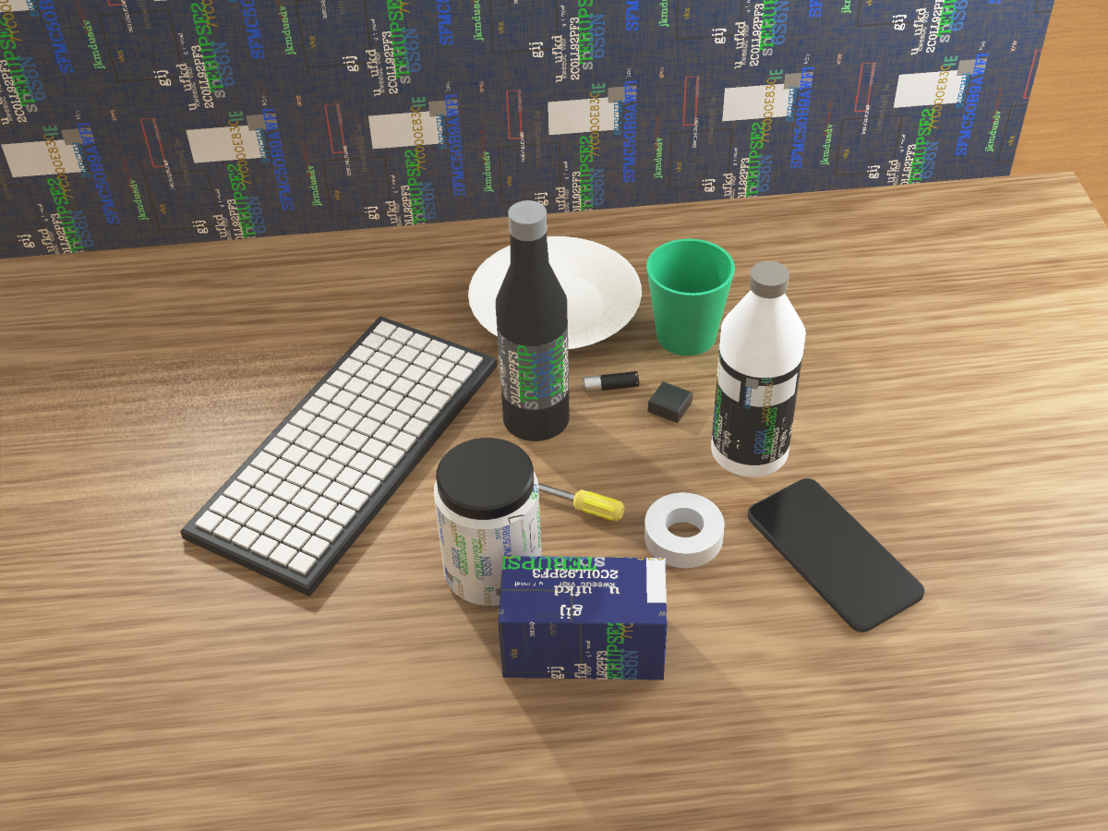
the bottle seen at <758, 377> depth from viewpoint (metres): 1.129
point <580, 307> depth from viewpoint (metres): 1.367
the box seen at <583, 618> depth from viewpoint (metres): 1.026
